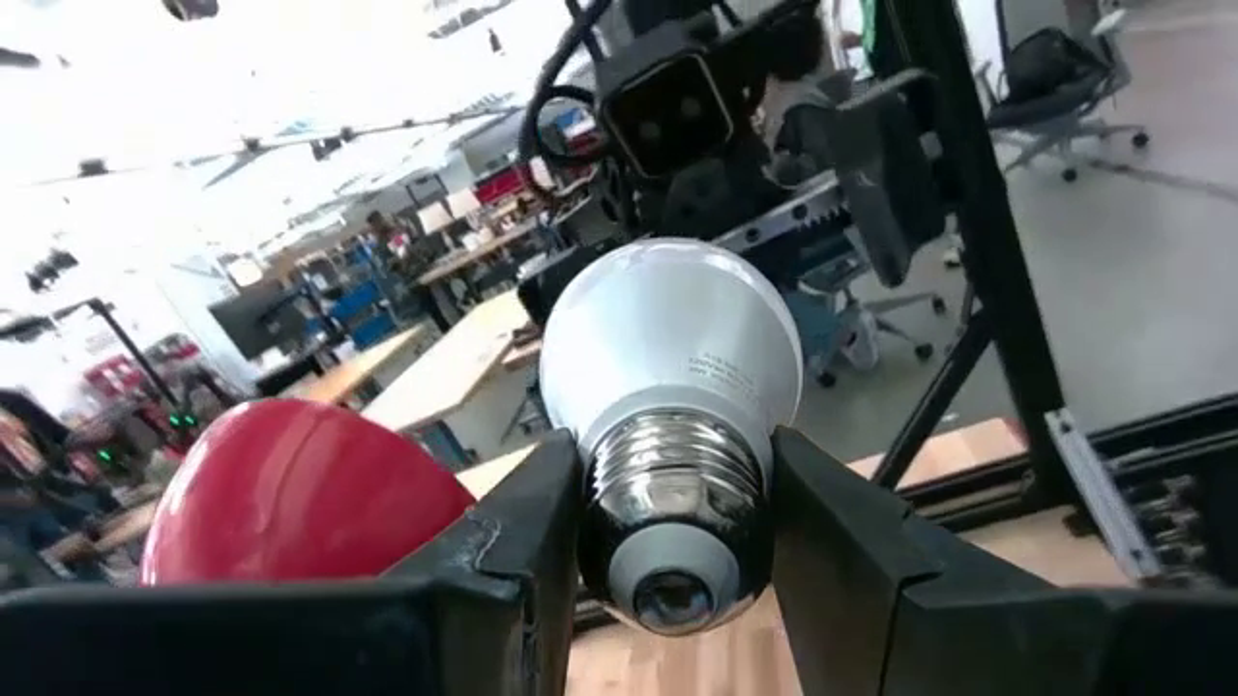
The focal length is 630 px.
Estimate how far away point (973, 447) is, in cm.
76.9
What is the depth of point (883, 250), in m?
0.200
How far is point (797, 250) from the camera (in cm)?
25.9
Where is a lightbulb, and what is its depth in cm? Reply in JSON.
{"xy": [672, 360], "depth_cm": 12.0}
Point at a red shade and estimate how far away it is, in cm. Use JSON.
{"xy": [306, 499], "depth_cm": 18.0}
